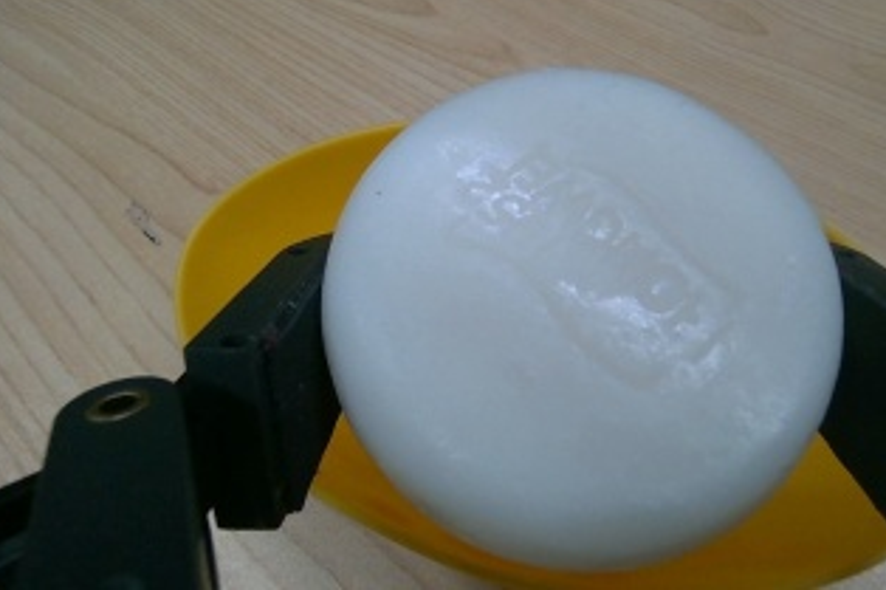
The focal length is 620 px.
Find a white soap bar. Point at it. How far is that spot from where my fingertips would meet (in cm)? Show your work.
Where the fingertips would meet: at (561, 286), depth ≈ 11.2 cm
White soap bar: at (582, 300), depth ≈ 6.8 cm
Ahead = object depth - fingertip depth = 6.8 - 11.2 = -4.4 cm
Right of the fingertips ≈ -0.1 cm
Down from the fingertips ≈ -0.1 cm
Distance = √(ahead² + right² + down²) = √((-4.4)² + (-0.1)² + (-0.1)²) = 4.4 cm
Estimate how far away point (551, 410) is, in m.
0.06
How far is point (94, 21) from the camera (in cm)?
21.6
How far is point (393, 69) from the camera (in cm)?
20.0
